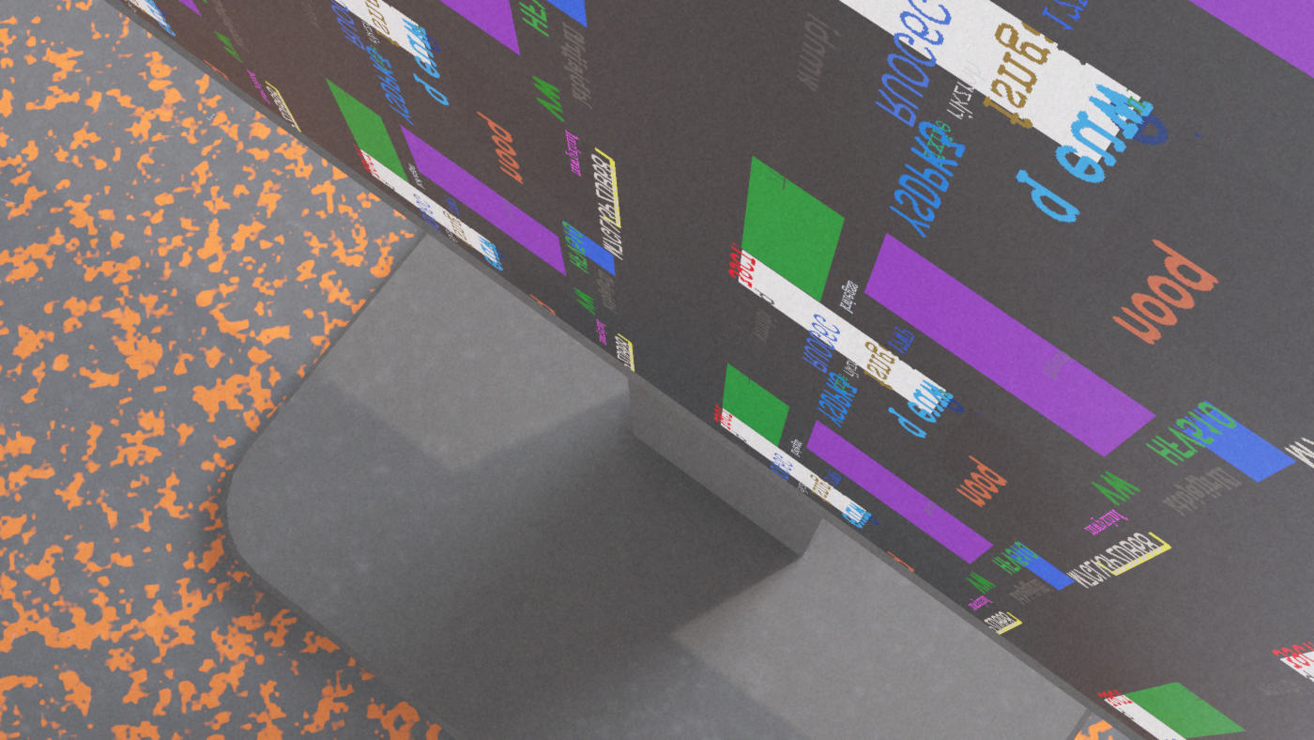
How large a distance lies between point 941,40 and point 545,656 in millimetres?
303

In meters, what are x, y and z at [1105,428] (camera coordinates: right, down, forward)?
(0.048, 0.006, 0.170)

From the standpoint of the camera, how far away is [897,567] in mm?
298

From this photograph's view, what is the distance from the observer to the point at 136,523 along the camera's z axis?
42.5cm

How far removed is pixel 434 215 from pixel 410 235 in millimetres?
149

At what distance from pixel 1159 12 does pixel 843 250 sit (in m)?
0.075

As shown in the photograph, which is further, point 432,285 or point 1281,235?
point 432,285

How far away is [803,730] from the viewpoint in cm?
39.9

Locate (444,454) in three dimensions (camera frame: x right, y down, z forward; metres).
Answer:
(-0.057, 0.022, 0.419)

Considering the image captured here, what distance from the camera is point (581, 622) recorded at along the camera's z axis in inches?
16.02

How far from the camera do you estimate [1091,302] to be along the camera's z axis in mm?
146

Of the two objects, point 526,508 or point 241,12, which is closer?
point 241,12

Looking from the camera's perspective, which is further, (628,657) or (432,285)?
(432,285)

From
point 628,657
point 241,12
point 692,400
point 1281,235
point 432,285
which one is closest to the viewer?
point 1281,235

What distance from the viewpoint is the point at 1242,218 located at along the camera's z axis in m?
0.117

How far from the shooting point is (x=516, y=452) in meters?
0.419

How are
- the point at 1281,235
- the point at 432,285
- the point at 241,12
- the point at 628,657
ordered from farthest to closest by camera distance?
the point at 432,285 > the point at 628,657 > the point at 241,12 > the point at 1281,235

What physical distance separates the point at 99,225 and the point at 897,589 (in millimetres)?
246

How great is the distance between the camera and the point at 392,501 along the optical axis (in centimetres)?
41.6

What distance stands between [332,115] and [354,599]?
16.5 cm

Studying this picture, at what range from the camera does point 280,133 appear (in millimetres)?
455

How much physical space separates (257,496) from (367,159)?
150 mm

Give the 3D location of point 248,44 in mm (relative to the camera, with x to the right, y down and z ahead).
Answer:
(-73, -58, 280)
